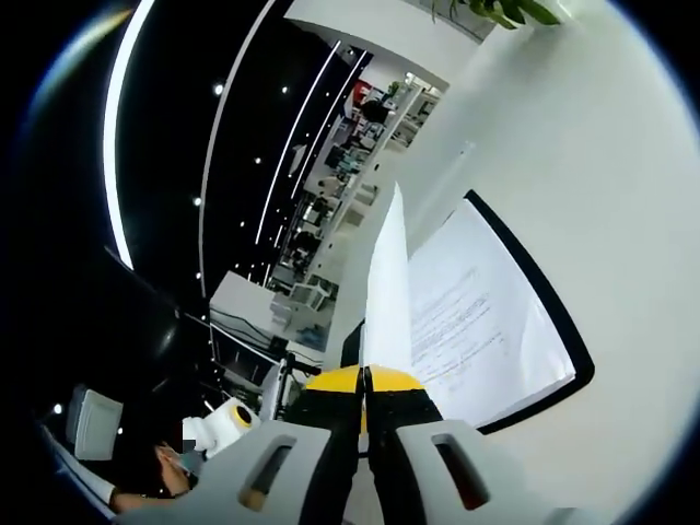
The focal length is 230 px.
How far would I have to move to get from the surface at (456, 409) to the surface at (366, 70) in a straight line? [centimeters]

~711.9 centimeters

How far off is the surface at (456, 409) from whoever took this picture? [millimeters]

~175 millimeters

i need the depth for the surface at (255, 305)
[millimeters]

~4172 millimeters

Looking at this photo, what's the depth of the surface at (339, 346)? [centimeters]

~64.4 centimeters

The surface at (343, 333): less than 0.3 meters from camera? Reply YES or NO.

NO

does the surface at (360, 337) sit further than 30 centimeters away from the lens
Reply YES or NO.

YES

